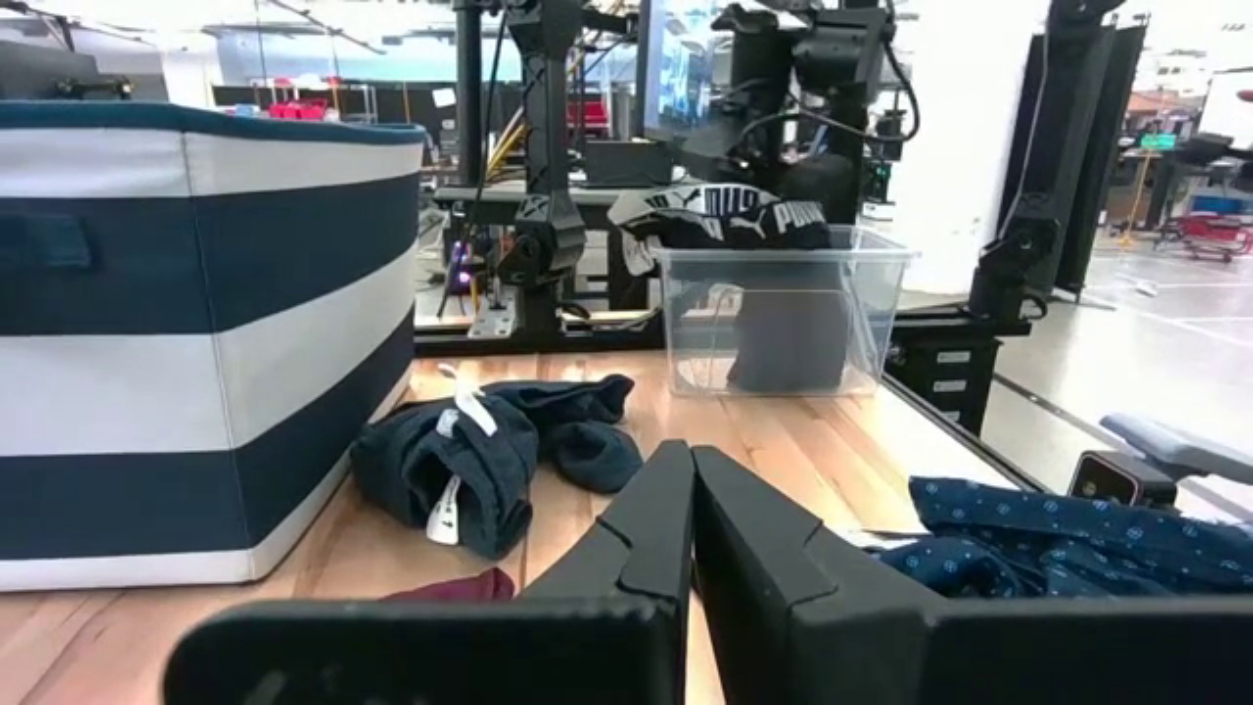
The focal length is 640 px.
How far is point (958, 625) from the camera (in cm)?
3.5
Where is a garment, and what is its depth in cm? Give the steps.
Position in the image: (555, 418)
Edges: (367, 500), (630, 440)
Size in pixels = sqrt((630 - 367)^2 + (500 - 440)^2) = 270 px
True size ≈ 21.2 cm
Depth = focal length * true size / size in pixels = 640 * 21.2 / 270 = 50.3 cm
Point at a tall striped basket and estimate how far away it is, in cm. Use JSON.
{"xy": [210, 232], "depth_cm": 32.4}
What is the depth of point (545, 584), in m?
0.061
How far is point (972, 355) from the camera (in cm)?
105.7
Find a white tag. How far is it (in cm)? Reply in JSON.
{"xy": [441, 521], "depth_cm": 43.7}
